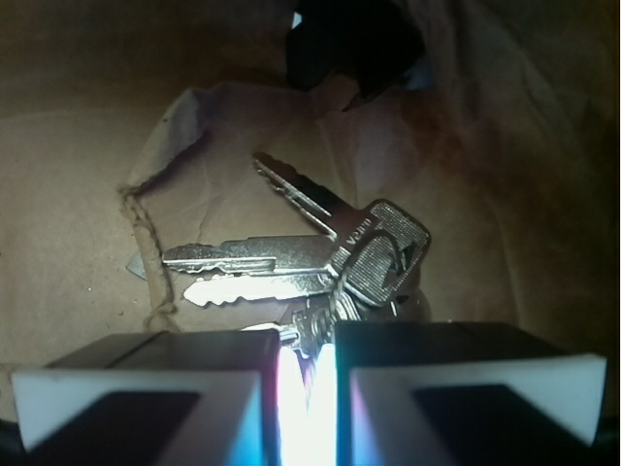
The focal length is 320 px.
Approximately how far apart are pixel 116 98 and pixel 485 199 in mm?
95

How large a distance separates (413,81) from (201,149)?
0.171 ft

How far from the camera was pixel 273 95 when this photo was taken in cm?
8.7

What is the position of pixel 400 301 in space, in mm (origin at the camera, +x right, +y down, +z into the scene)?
(26, 16, 80)

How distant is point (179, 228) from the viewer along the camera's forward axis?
0.076 metres

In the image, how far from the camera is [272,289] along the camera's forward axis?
78 mm

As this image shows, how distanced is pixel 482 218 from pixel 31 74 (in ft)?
0.390

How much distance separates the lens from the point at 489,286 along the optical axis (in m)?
0.073

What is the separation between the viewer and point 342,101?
0.271 feet

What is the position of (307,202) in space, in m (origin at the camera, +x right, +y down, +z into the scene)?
(0.003, -0.009, 0.083)

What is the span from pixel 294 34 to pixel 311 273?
6.6 centimetres

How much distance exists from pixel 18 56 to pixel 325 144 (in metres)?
0.085

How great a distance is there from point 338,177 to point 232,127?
31 millimetres

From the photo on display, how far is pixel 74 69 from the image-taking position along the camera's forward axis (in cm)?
7.9

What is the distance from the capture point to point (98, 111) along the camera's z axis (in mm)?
80

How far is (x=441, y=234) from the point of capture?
0.078m

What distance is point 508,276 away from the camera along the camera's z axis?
69 mm

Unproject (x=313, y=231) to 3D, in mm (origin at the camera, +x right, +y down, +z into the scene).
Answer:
(5, -2, 83)
